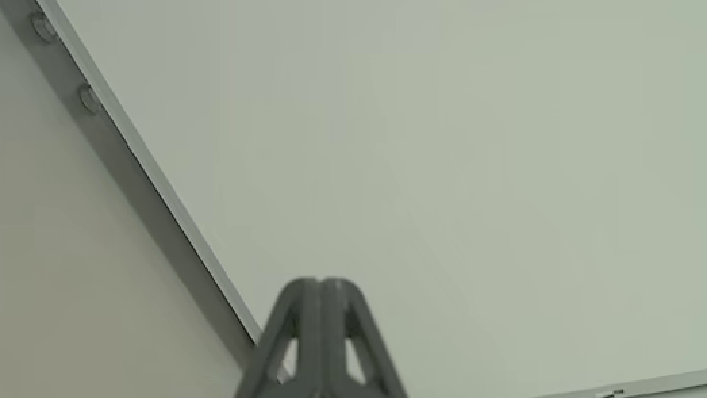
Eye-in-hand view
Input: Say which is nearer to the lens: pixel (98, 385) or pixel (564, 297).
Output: pixel (98, 385)
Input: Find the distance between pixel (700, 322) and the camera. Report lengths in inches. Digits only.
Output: 30.0
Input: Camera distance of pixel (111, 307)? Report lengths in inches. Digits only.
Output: 27.9
